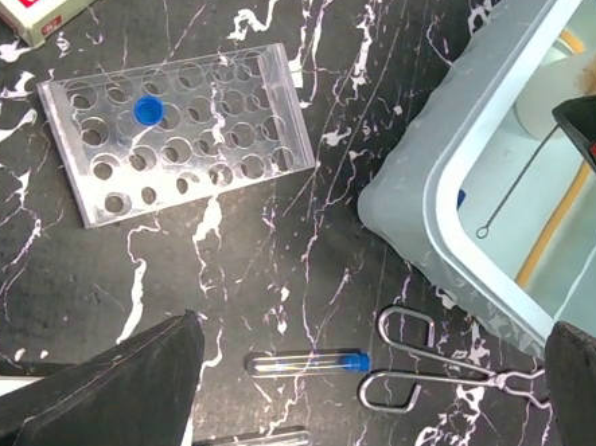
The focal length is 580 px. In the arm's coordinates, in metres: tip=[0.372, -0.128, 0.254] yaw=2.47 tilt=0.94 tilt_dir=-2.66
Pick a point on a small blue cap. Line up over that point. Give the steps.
Small blue cap: pixel (148, 106)
Where the gripper would land: (188, 269)
Gap right in the image ≈ -0.032 m
Gap up in the image ≈ 0.081 m
Image right, in the arm's axes = (cos(yaw), sin(yaw)) = (cos(2.47), sin(2.47)) = (-0.783, 0.622)
Image up, in the arm's axes = (-sin(yaw), cos(yaw)) = (-0.622, -0.783)
Move = gap right × image right + gap up × image up = -0.032 × (-0.783, 0.622) + 0.081 × (-0.622, -0.783) = (-0.025, -0.083) m
New position = tip + move = (0.372, -0.128) + (-0.025, -0.083) = (0.347, -0.211) m
Length of the move = √((-0.025)² + (-0.083)²) = 0.087 m
Lined up before moving (within 0.02 m)? 0.087 ≥ 0.02, so no
